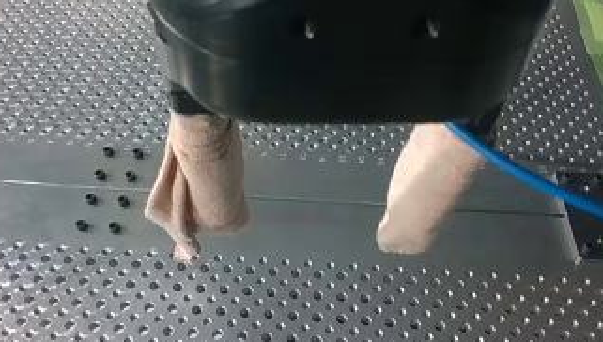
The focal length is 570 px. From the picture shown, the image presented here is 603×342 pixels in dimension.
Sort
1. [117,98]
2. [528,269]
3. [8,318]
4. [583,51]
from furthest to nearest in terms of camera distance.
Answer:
[583,51]
[117,98]
[528,269]
[8,318]

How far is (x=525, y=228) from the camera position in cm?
53.1

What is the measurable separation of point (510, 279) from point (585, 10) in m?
0.432

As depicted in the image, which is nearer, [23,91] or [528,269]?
[528,269]

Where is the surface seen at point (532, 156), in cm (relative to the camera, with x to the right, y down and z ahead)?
(23.5, -1.4, 58.8)

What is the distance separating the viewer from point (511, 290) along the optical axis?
0.491 meters

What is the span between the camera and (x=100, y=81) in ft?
2.110

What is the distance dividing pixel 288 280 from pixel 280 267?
0.047 feet

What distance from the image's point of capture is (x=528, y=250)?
20.34 inches

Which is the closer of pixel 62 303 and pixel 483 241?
pixel 62 303

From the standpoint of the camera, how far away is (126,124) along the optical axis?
0.602 meters

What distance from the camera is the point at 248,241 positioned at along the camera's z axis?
514 millimetres

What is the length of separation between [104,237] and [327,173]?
21.9 cm

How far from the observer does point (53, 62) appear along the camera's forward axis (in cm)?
66.1

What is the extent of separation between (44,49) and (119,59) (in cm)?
9.2

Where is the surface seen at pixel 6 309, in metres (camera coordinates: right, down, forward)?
(-0.244, 0.114, 0.467)

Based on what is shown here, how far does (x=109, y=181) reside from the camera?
553 millimetres

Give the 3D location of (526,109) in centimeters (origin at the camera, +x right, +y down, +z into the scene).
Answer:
(24.5, -6.6, 63.0)

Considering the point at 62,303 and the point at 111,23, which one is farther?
the point at 111,23

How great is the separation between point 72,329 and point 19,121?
0.844 feet

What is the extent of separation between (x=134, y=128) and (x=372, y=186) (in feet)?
0.842

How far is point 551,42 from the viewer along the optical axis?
2.312ft

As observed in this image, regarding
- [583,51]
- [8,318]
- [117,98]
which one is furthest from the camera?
[583,51]
